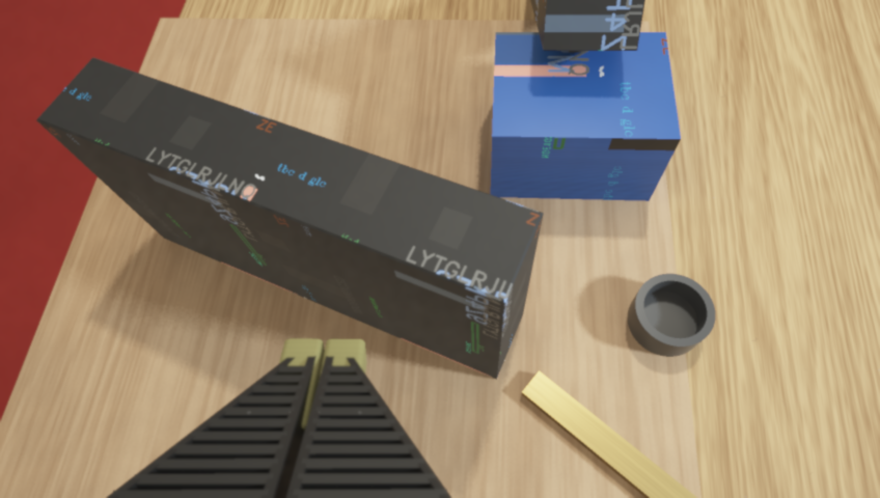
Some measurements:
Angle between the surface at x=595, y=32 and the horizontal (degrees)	58
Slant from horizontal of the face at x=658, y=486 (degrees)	0
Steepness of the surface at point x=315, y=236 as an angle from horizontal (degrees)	90
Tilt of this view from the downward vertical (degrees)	26
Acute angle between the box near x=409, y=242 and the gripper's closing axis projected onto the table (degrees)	24
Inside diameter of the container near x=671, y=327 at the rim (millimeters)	30
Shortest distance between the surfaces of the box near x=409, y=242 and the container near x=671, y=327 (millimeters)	54
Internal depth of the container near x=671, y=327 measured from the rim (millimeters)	14
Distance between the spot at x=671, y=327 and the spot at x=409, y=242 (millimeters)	161
